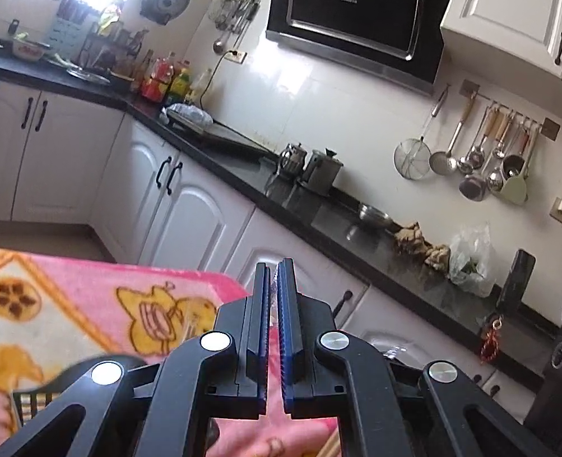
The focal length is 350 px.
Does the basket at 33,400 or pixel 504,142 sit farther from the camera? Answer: pixel 504,142
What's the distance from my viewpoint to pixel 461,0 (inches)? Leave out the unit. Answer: 33.2
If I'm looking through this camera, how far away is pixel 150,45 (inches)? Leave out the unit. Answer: 66.8
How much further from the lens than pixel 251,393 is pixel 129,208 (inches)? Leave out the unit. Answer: 49.3
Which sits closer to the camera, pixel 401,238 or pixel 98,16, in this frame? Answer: pixel 401,238
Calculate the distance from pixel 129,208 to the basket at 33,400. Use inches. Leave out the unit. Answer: 47.9
